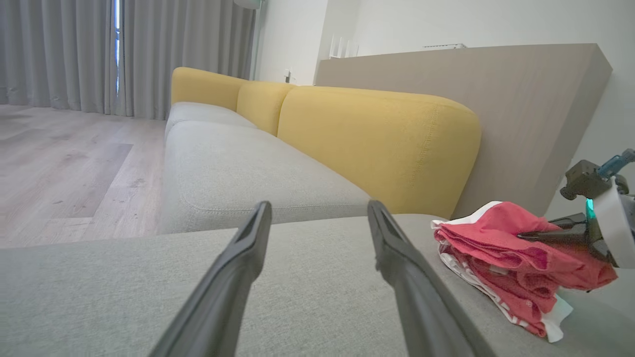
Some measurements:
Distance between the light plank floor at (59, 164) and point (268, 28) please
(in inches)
Close to 93.7 inches.
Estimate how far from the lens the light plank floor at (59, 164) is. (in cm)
About 126.3 centimetres from the camera.
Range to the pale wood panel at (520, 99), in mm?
Depth: 727 millimetres.
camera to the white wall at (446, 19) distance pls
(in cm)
The camera is 120.3 centimetres from the white wall at (446, 19).
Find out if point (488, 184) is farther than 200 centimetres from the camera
No.
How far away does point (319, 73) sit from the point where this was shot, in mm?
It's about 1746 millimetres away.
